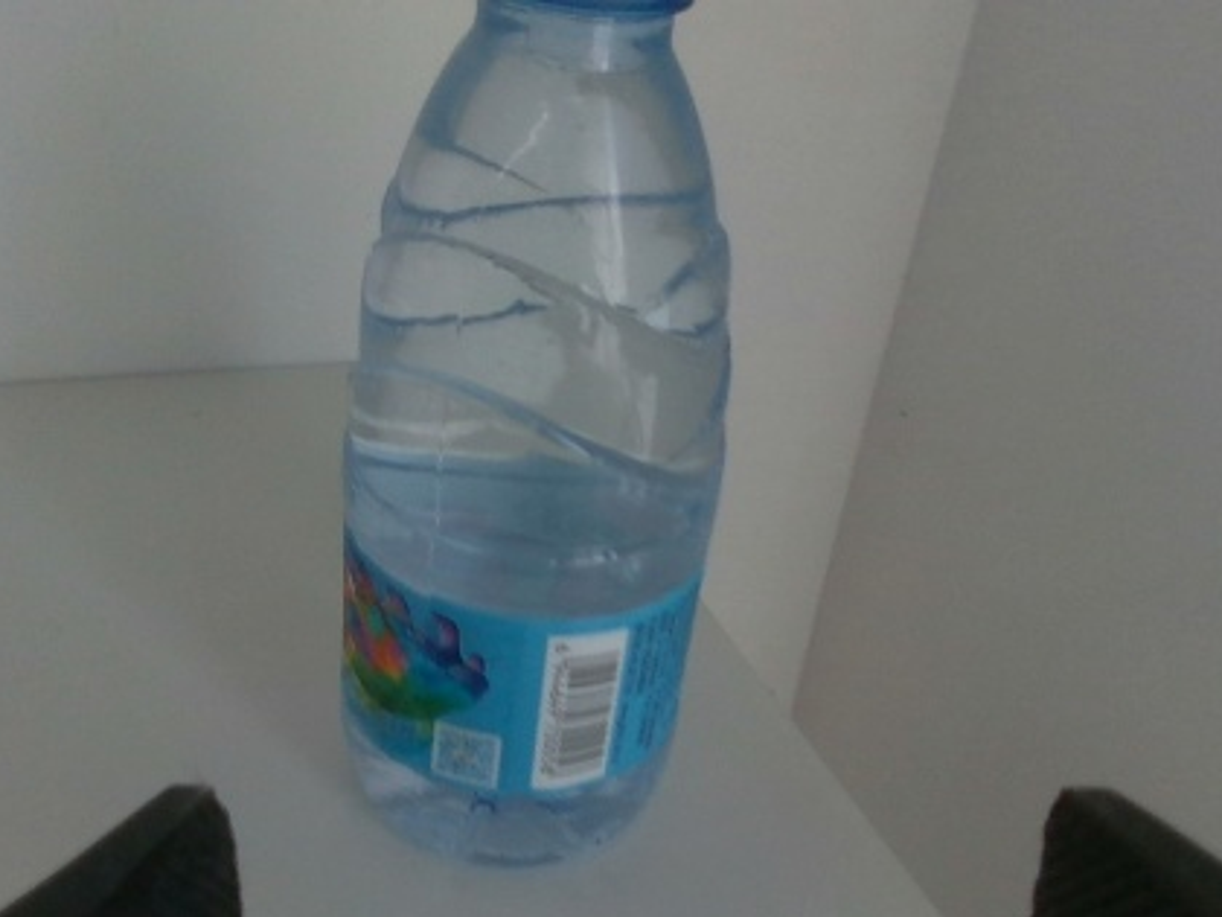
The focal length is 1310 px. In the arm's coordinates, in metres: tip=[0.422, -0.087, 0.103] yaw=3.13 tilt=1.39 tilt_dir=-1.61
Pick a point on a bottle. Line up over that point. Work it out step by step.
Bottle: at (533, 441)
Going straight down, the gripper lands: below the image
Gap right in the image: about -0.012 m
Gap up in the image: about 0.090 m
Image right, in the arm's axes = (cos(yaw), sin(yaw)) = (cos(3.13), sin(3.13)) = (-1.000, 0.012)
Image up, in the arm's axes = (-sin(yaw), cos(yaw)) = (-0.012, -1.000)
Move = gap right * image right + gap up * image up = -0.012 * (-1.000, 0.012) + 0.090 * (-0.012, -1.000) = (0.011, -0.090) m
New position = tip + move = (0.422, -0.087) + (0.011, -0.090) = (0.433, -0.177) m
Length of the move = sqrt(0.011^2 + (-0.090)^2) = 0.091 m
Lined up before the move (within 0.02 m)? 0.091 >= 0.02, so no
